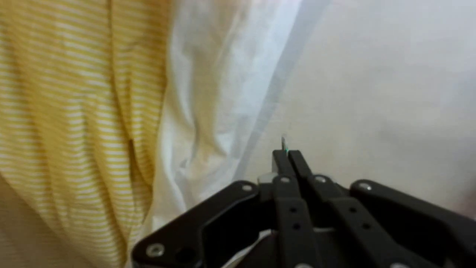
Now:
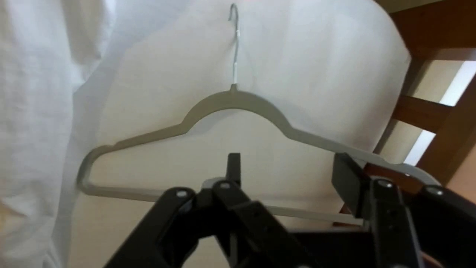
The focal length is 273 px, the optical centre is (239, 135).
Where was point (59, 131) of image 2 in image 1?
[268, 61]
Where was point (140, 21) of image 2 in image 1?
out of view
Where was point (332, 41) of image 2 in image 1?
out of view
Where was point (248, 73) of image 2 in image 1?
out of view
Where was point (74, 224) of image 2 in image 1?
[250, 168]
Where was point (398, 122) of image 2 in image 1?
out of view
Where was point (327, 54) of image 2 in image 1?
out of view
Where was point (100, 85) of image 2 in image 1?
[307, 6]
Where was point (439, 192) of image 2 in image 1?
on the gripper
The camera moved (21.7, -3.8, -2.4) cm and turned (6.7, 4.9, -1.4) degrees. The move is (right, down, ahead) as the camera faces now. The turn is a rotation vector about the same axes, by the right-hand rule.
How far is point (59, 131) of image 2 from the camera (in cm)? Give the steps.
Match in image 1: (268, 61)
Lens distortion: small
Corrected for the turn = (268, 61) rotated by (-6.7, -4.9, 1.4) degrees = (245, 95)
Parallax in x = 245 - 59 = 186 px
Pixels from centre = 245 - 239 = 6 px
Depth = (focal length × move right - pixels from centre × move ahead) / parallax = (273 × 21.7 - 6 × (-2.4)) / 186 = (5924.1 - (-14.4)) / 186 = 5938.5 / 186 = 31.9 cm
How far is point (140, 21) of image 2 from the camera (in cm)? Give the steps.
Match in image 1: out of view, so can't triangulate
Depth ≈ 31.0 cm
